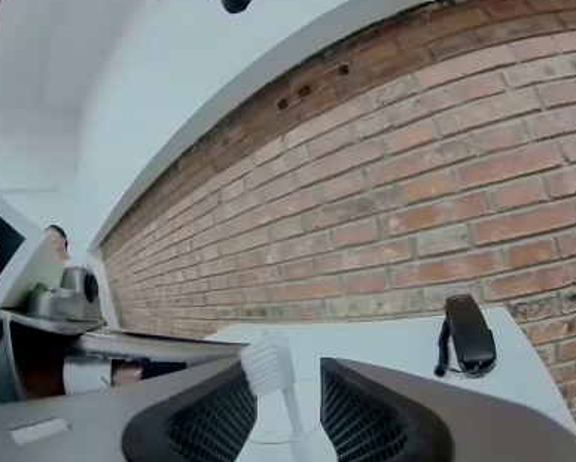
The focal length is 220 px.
Give the pixel coordinates of the brick wall. (482, 157)
At which pixel can you see a toothbrush, and how far away, in centimetres? (264, 370), 9 centimetres
